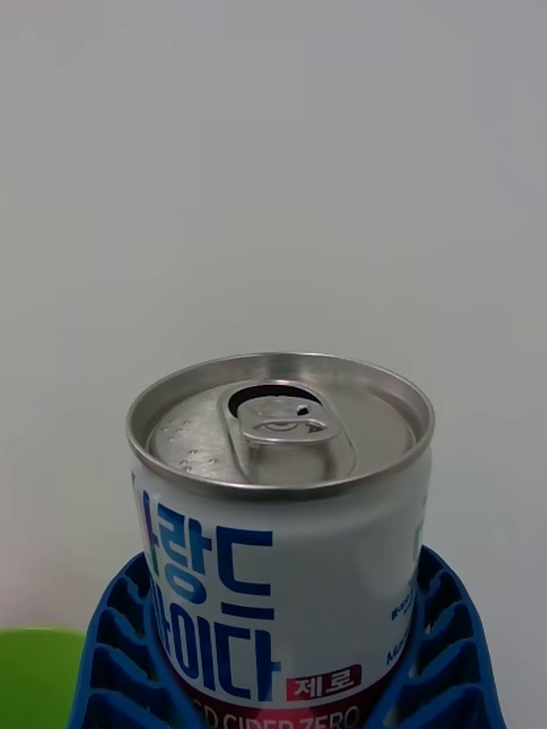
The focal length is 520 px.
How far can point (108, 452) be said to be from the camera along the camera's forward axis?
1.260 feet

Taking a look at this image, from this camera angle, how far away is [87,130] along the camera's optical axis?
14.34 inches

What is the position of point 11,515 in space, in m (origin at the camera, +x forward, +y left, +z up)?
(0.415, 0.212, -0.122)

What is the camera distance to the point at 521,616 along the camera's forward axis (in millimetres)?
305

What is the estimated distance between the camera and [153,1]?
0.34m

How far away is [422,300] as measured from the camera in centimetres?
31.6

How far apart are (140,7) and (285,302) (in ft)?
0.72

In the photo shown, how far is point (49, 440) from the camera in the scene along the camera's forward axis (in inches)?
15.58

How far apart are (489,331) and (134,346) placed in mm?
235

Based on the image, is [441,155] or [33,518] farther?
[33,518]

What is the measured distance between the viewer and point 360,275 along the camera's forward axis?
0.33 m

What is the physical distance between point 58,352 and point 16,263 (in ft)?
0.24

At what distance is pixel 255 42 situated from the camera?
1.085ft

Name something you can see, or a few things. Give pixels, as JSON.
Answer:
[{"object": "can", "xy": [284, 535]}]

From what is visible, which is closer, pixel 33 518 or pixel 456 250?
pixel 456 250

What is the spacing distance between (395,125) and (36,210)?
0.26 metres

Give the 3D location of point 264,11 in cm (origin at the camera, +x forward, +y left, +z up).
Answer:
(32.8, 0.5, 22.2)
